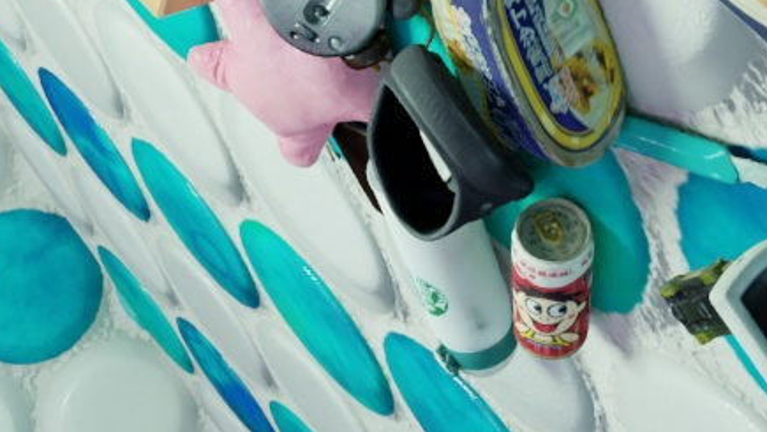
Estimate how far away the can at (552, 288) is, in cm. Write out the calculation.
Edges: (554, 197), (554, 360)
Physical span across the line of sight ≈ 10.9 cm
Span in pixels = 360 − 197 = 163 px
Focal length ≈ 1620 px
Distance = focal length × physical span / span in pixels = 1620 × 10.9 / 163 = 108.3 cm
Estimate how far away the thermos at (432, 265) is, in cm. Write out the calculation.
Edges: (384, 137), (495, 367)
Physical span across the line of sight ≈ 18.8 cm
Span in pixels = √((495 − 384)² + (367 − 137)²) = 255 px
Distance = focal length × physical span / span in pixels = 1620 × 18.8 / 255 = 119.4 cm
